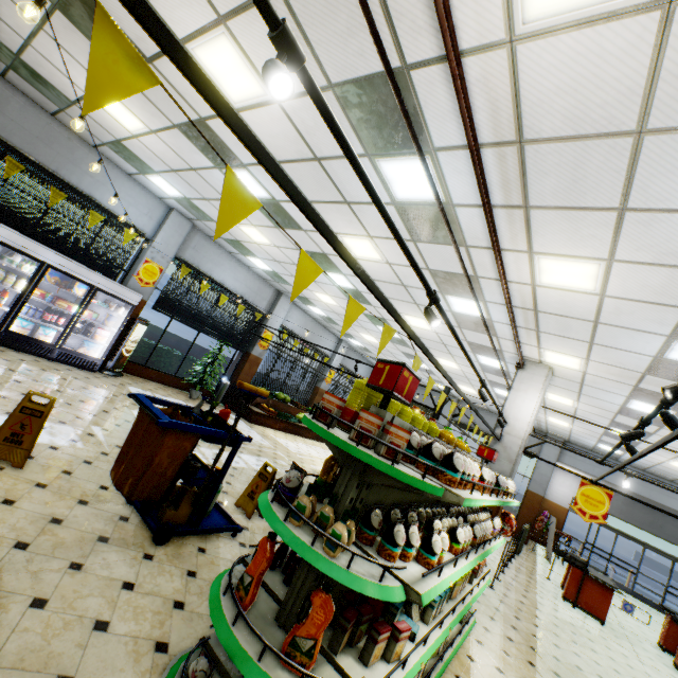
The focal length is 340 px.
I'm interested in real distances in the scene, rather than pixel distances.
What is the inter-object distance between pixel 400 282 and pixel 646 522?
1807 centimetres

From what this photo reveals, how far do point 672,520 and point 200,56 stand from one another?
23.2 m

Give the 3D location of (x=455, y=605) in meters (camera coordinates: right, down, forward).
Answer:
(1.12, 2.57, 3.28)

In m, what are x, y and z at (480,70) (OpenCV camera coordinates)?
(1.16, -2.19, 2.77)

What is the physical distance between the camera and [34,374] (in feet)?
21.4

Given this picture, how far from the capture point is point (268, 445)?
10.1m

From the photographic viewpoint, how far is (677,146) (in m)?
2.64

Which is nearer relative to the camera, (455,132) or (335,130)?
(335,130)

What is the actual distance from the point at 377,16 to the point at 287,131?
2.07 m

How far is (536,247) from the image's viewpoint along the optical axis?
14.5ft

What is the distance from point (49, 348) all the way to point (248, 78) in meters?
7.61

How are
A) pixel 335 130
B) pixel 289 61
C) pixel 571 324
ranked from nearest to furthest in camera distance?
pixel 289 61 → pixel 335 130 → pixel 571 324

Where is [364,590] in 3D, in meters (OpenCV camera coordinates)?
(0.13, 1.30, 1.75)

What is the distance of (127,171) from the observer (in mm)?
8836

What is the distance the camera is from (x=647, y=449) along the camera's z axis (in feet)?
9.80

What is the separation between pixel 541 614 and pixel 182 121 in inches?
451

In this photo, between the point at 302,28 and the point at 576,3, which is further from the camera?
the point at 302,28

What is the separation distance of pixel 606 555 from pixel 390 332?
45.9m

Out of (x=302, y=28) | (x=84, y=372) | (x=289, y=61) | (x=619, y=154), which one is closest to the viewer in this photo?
(x=289, y=61)

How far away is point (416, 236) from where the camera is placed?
5.50 meters

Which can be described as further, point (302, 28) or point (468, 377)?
point (468, 377)

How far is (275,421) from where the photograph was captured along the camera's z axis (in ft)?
42.9

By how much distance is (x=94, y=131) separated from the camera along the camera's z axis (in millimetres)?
7453
